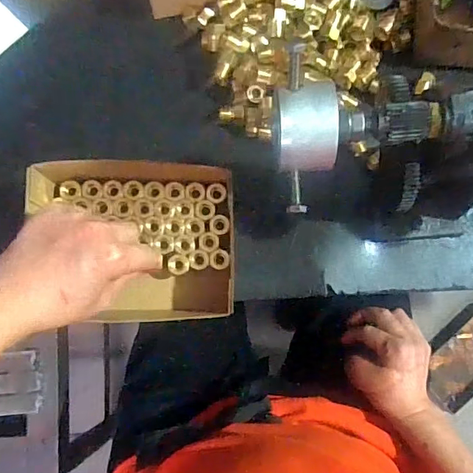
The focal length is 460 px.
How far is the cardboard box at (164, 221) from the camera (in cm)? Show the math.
Edge pixels: (24, 215), (233, 215)
Physical span ≈ 17.3 cm
Apparent span = 233 − 24 = 209 px
Depth = focal length × physical span ÷ apparent span = 460 × 17.3 ÷ 209 = 38.1 cm
